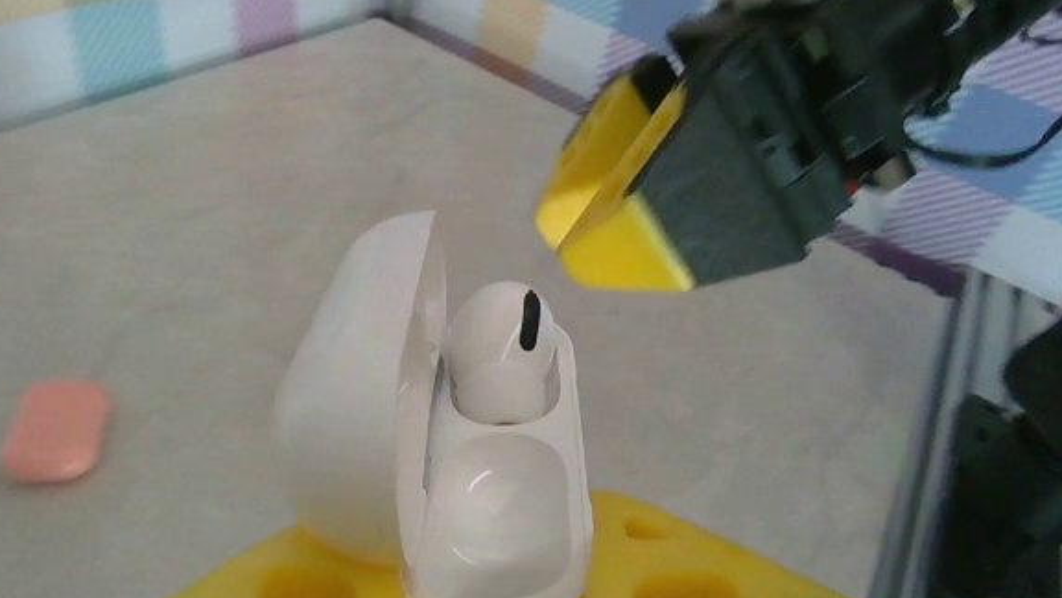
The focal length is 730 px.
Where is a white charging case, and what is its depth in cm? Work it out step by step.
Location: (476, 506)
Edges: (314, 321), (588, 568)
Apparent size = √((588 - 314)² + (568 - 321)²) = 369 px
Real size ≈ 3.7 cm
Distance from the camera = focal length · real size / apparent size = 730 · 3.7 / 369 = 7.3 cm
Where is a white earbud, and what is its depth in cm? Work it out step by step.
Location: (500, 336)
Edges: (500, 283), (500, 423)
Apparent size = 423 - 283 = 140 px
Real size ≈ 1.9 cm
Distance from the camera = focal length · real size / apparent size = 730 · 1.9 / 140 = 9.9 cm
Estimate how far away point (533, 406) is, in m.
0.096
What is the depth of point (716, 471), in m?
0.460
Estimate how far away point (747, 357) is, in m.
0.550
